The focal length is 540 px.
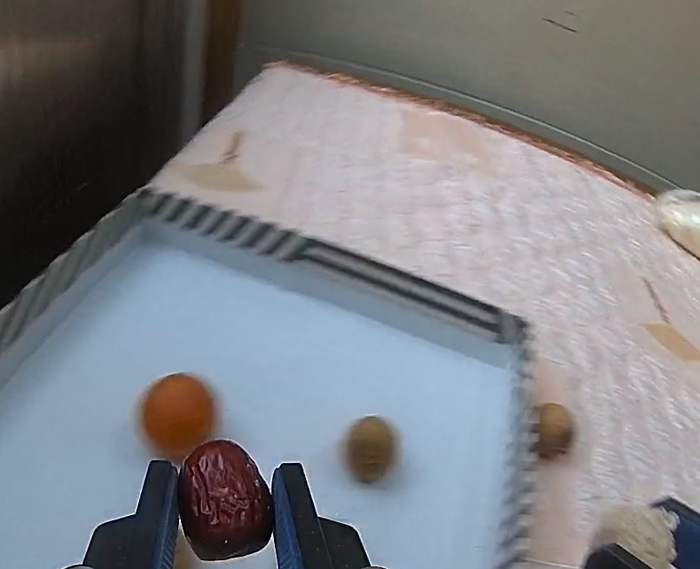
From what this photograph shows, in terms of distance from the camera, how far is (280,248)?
0.925ft

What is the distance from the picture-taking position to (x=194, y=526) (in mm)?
104

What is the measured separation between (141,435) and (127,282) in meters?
0.097

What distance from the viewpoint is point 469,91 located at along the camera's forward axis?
779 millimetres

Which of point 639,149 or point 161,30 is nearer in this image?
point 161,30

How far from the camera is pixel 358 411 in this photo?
0.792ft

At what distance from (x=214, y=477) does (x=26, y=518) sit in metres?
0.107

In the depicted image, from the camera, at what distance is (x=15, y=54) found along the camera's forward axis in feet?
1.116

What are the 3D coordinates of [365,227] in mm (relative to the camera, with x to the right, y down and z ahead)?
(12, -39, 372)

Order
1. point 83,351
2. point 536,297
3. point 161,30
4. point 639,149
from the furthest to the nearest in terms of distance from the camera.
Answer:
point 639,149
point 161,30
point 536,297
point 83,351

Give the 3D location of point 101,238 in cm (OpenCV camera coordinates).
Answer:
(-12.3, -2.5, 24.7)

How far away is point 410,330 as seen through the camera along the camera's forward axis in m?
0.289

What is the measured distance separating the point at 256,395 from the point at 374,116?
1.348 feet

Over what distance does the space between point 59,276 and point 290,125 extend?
1.048 feet

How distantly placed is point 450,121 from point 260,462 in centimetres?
51.5

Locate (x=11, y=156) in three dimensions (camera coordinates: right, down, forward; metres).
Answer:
(-0.274, -0.118, 0.376)

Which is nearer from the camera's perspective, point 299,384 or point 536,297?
point 299,384

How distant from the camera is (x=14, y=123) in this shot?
36.7 cm

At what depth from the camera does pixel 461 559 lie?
0.195 m

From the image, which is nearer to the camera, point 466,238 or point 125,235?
point 125,235

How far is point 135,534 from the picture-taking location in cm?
8.2

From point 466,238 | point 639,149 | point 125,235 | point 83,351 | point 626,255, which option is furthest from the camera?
point 639,149

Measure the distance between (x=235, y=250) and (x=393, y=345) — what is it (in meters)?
0.099
